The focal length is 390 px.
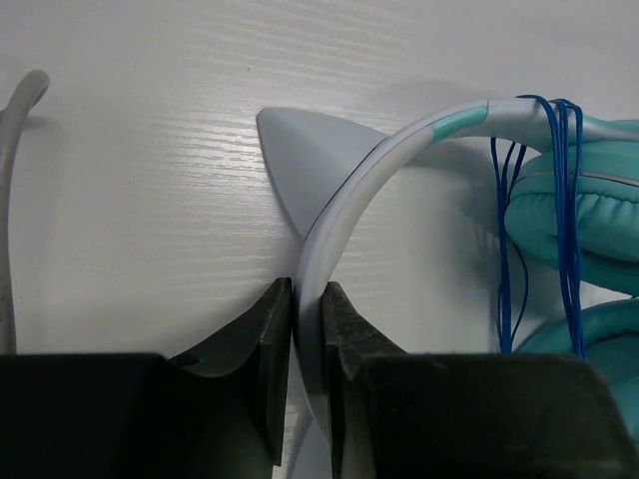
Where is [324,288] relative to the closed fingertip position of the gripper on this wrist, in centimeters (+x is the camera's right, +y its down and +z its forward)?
(0.7, -0.2, -1.8)

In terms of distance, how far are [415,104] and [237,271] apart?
10.6cm

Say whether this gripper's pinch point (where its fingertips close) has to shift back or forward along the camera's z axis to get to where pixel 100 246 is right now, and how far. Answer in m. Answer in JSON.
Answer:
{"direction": "back", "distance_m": 0.021}

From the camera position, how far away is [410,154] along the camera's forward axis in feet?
0.45

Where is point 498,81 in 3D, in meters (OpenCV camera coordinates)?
(0.086, -0.080, 0.189)

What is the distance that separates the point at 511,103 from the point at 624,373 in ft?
0.36

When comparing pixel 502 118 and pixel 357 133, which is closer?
pixel 502 118

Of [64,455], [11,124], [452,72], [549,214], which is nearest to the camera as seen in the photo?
[64,455]

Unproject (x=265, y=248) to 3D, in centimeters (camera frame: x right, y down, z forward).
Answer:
(-2.2, 0.1, 14.8)

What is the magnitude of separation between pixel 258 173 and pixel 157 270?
5.0cm

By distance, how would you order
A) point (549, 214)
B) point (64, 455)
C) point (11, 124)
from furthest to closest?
1. point (549, 214)
2. point (11, 124)
3. point (64, 455)

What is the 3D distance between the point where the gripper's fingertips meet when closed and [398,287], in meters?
0.04

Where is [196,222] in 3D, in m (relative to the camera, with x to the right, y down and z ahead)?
(-0.045, -0.008, 0.139)

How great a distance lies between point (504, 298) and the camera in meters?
0.18

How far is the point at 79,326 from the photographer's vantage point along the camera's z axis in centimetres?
12.6

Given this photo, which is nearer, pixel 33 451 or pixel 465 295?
pixel 33 451

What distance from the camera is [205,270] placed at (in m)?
0.14

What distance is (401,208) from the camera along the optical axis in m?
0.17

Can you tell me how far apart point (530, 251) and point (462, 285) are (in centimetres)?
3.2

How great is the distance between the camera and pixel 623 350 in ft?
0.50

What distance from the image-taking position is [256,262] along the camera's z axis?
0.15 meters

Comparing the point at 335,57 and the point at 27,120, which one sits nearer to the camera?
the point at 27,120

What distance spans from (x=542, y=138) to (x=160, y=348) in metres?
0.16

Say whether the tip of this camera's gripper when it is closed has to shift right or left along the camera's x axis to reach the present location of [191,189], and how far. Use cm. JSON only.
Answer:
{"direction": "left", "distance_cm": 4.1}

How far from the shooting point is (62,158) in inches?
4.91

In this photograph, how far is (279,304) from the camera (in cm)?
11.4

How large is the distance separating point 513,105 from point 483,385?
135 millimetres
